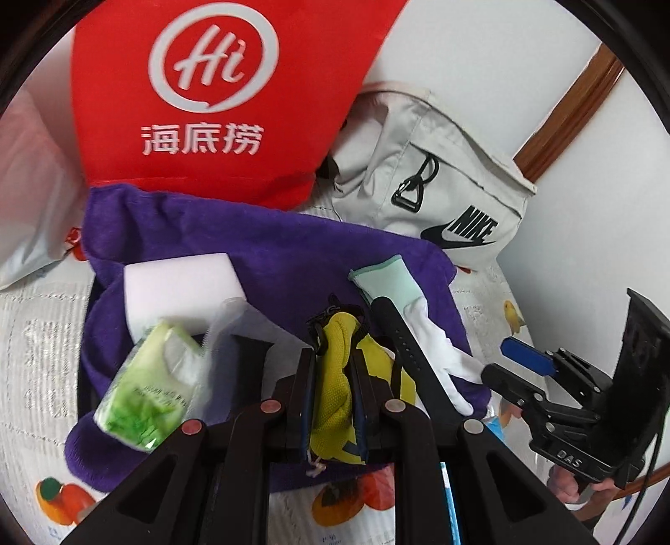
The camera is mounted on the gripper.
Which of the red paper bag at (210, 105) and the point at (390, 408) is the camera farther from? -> The red paper bag at (210, 105).
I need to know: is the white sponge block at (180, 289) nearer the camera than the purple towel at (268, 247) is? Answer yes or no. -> Yes.
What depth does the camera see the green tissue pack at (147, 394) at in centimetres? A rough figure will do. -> 10 cm.
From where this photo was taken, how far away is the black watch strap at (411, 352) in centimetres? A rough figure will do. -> 20 cm.
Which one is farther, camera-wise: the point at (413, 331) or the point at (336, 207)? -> The point at (336, 207).
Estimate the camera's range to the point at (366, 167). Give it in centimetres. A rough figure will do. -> 24 cm.
